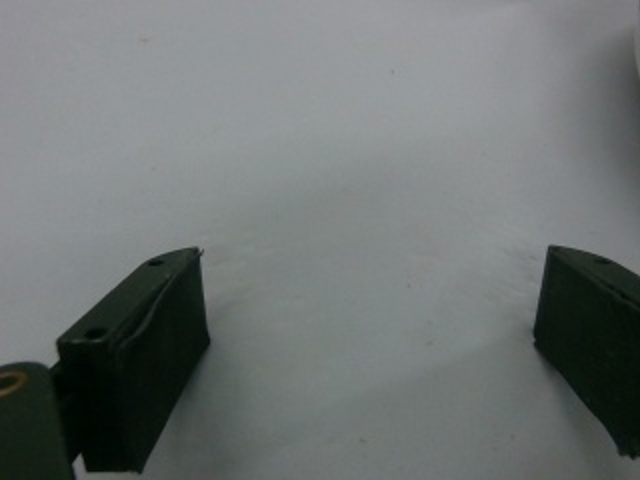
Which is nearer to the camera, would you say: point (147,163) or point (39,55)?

point (147,163)

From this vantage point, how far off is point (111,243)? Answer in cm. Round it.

12 cm

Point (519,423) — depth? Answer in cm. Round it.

9 cm

